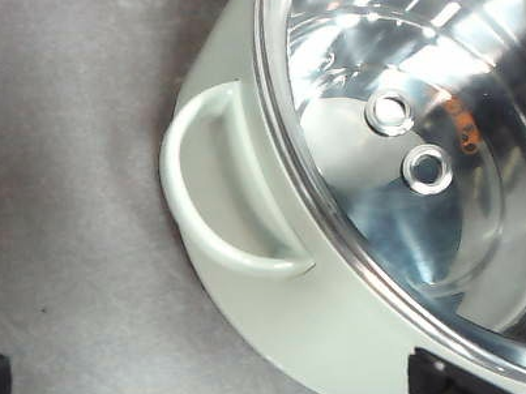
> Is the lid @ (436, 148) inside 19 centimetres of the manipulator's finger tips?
No.
